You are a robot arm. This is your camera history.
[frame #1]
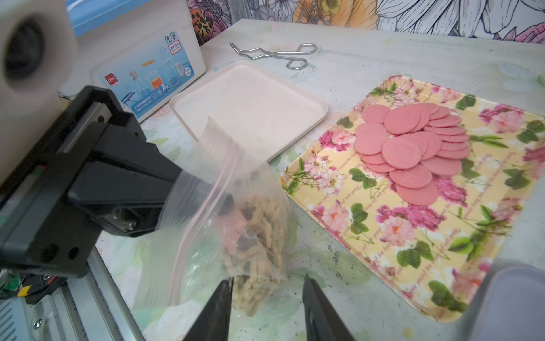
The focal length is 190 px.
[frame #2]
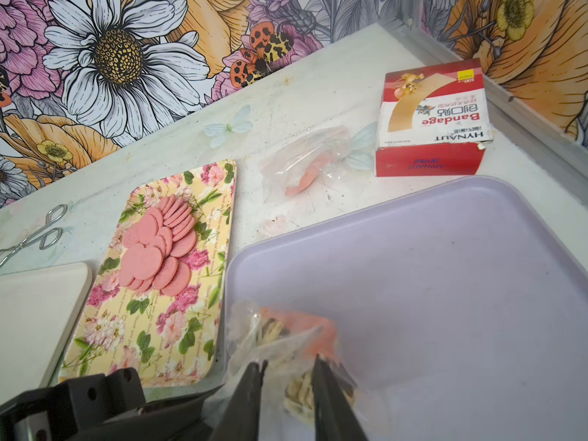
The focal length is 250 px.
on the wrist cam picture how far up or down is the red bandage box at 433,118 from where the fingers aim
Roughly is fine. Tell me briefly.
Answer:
70 millimetres up.
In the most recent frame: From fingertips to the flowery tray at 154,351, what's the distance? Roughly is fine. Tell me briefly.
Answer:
Estimated at 251 millimetres.
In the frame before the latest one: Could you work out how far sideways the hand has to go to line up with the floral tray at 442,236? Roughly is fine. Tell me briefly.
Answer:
Close to 184 millimetres to the right.
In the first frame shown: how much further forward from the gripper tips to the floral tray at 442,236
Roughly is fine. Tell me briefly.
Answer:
Roughly 94 millimetres.
